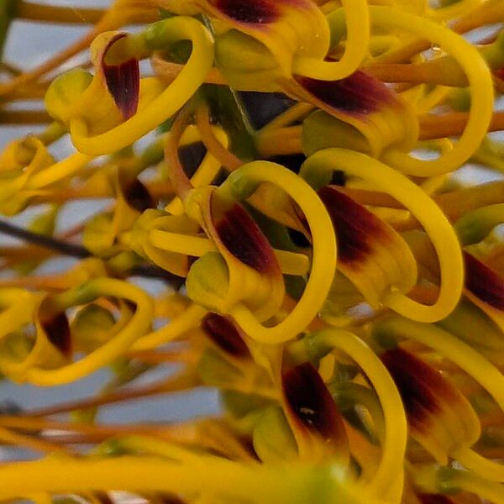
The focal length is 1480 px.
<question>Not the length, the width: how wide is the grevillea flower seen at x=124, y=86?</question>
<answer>0.8cm.</answer>
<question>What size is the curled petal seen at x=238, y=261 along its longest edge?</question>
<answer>1.1cm.</answer>
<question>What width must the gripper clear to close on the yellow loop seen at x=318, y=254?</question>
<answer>1.0cm.</answer>
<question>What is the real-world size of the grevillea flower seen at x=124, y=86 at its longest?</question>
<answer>1.3cm.</answer>
